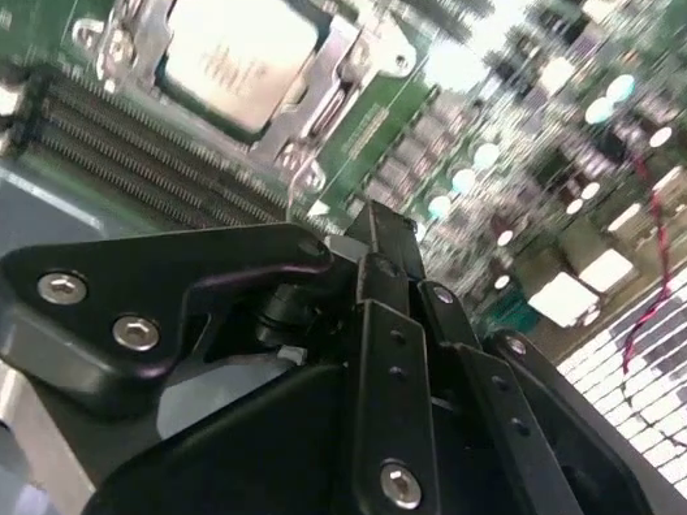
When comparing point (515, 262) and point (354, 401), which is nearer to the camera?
point (354, 401)

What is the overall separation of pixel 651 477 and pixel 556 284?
0.114 metres

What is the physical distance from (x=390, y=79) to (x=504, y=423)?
13.8cm

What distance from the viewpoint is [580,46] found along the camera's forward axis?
0.159 metres

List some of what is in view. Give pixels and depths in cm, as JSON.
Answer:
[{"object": "cpu", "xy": [238, 47], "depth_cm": 17.3}]

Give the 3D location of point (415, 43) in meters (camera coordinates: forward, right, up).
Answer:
(0.177, 0.025, 0.074)

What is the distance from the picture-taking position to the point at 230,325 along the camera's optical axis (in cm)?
10.6

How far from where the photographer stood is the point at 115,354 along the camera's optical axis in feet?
0.217

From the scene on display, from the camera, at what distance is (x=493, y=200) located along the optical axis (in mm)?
210

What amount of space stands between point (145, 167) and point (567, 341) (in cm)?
18.4

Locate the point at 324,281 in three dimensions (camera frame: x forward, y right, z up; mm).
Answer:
(112, -4, -5)

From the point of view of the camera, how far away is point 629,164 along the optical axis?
0.614ft

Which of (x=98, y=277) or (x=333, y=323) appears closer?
(x=98, y=277)

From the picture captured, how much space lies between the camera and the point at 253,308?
10.7 centimetres

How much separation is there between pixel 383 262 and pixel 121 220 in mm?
143

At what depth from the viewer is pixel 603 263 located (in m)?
0.191

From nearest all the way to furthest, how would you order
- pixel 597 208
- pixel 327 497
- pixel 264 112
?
pixel 327 497, pixel 264 112, pixel 597 208

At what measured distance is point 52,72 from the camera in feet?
0.606
